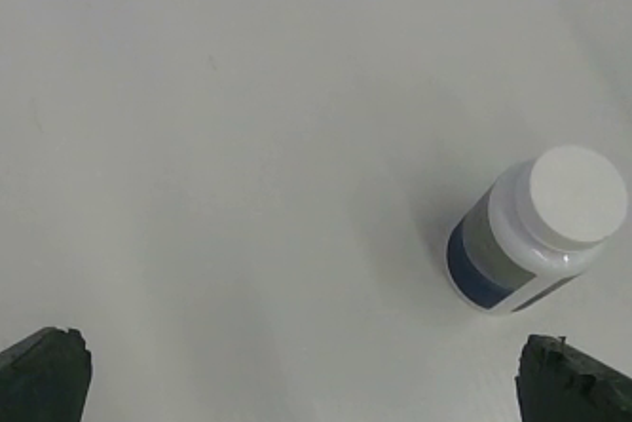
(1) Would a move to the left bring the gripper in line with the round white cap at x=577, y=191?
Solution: nope
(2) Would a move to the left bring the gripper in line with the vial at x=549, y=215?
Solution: nope
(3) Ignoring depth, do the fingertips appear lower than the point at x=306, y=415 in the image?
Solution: nope
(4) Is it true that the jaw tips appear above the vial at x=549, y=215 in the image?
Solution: nope
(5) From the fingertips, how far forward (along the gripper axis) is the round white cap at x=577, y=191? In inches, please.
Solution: 4.3in
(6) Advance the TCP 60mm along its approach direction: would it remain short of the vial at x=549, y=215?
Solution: yep
